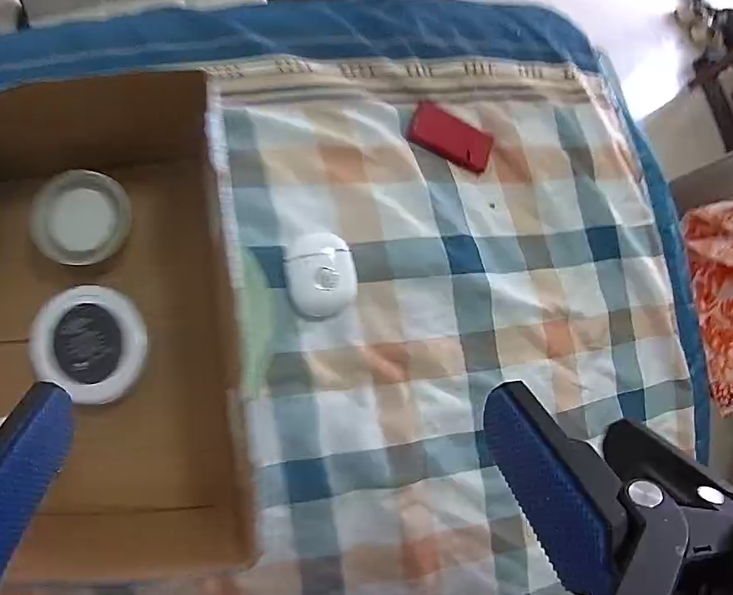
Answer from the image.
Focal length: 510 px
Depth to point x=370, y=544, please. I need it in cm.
33.4 centimeters

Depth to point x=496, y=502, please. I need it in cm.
36.5 centimeters

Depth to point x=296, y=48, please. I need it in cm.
36.4 centimeters

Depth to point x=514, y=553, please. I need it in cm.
36.1 centimeters

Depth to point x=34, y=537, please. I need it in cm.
23.0 centimeters

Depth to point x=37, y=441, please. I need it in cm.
8.5 centimeters

